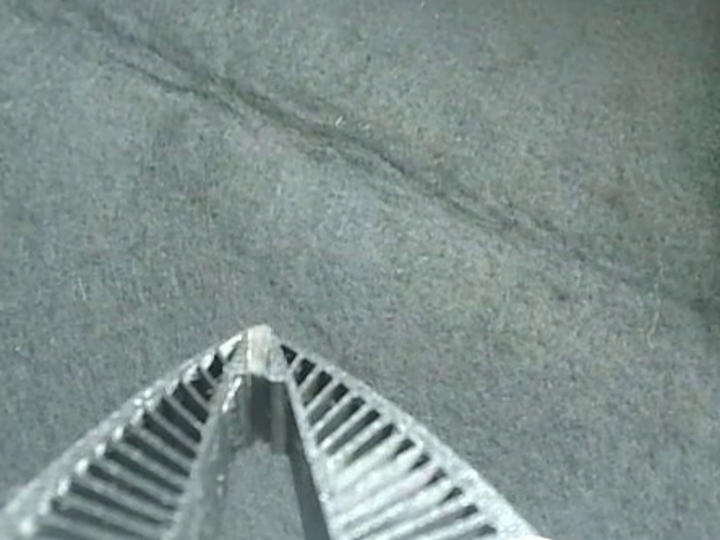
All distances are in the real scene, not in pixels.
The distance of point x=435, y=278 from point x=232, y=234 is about 4.7 centimetres.
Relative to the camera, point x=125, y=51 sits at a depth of 16.9 centimetres.
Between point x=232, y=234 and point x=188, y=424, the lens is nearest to point x=188, y=424.
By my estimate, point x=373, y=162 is 17.6 centimetres from the camera.
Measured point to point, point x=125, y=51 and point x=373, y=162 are 6.4 centimetres apart.
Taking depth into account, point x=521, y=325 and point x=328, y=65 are 7.8 centimetres apart.
